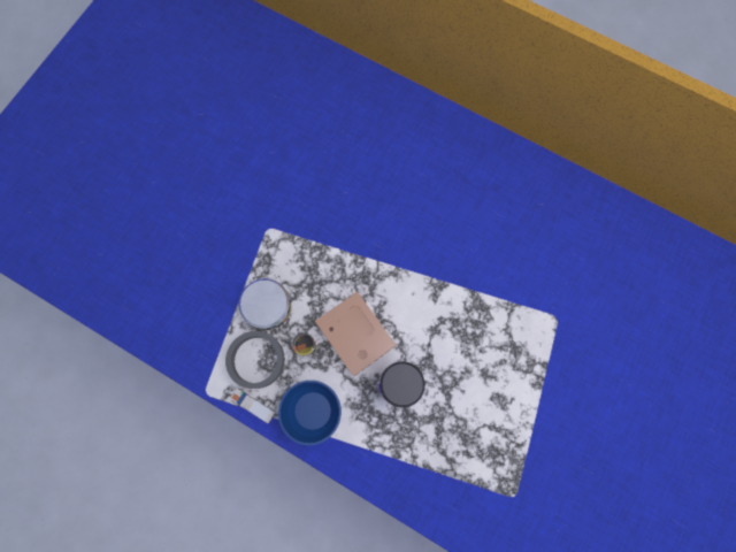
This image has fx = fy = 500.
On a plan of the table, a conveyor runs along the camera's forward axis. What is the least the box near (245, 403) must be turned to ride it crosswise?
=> 31°
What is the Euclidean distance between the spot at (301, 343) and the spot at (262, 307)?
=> 9.0 cm
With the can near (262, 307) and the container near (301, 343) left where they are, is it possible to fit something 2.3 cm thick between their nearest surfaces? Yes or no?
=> yes
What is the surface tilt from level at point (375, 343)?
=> 0°
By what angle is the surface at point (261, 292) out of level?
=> 0°
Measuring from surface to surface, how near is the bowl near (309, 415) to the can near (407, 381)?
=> 6.5 cm
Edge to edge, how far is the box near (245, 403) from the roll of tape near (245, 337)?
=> 0.7 cm
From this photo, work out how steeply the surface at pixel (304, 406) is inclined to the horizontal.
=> 1°
